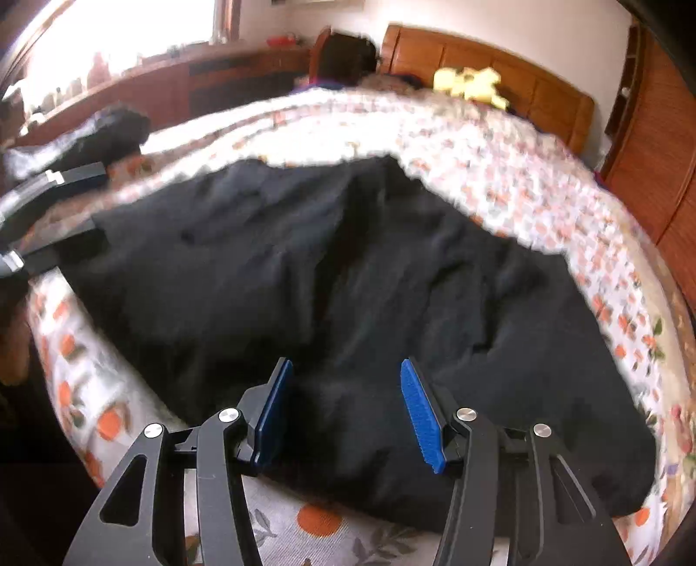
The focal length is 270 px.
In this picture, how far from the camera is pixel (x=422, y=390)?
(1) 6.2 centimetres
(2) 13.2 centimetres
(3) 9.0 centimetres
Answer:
3
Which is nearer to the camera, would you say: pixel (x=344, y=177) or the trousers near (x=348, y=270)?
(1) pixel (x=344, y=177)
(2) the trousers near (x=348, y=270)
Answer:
2
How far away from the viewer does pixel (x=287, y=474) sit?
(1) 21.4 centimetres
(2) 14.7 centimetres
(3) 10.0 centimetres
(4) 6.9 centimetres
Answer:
3
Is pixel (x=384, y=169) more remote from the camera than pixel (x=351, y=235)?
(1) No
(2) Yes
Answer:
2
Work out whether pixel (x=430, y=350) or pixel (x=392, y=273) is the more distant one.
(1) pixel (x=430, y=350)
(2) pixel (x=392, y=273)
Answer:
2
